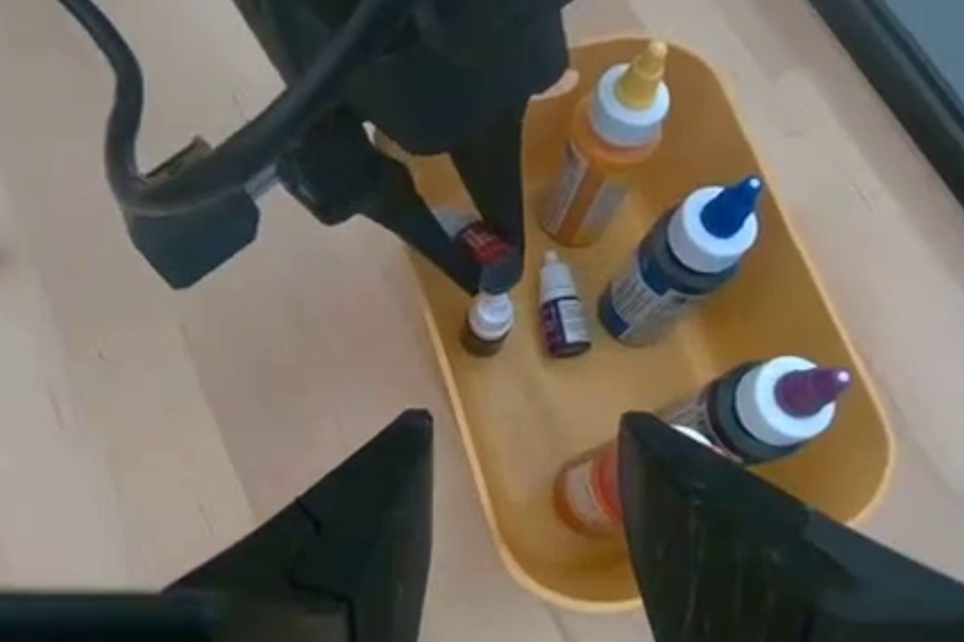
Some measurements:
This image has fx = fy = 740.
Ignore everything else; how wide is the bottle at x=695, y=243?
about 3.1 cm
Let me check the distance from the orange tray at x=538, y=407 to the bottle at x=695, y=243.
about 10.6 cm
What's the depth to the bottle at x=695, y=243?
about 25.3 cm
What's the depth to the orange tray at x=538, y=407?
about 32.5 cm
